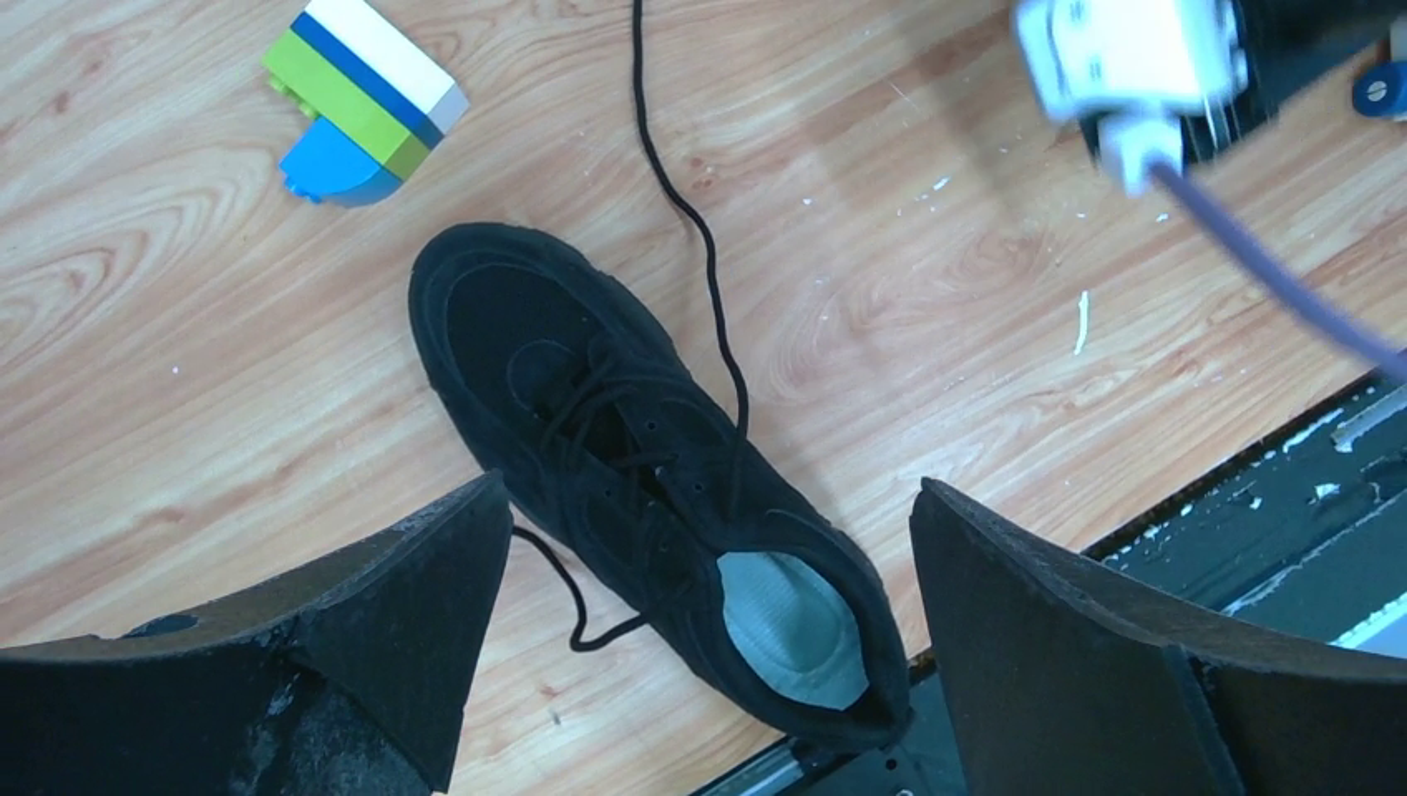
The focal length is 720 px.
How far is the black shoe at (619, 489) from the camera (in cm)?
28.7
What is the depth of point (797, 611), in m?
0.321
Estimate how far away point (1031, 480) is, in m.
0.384
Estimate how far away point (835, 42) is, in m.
0.354
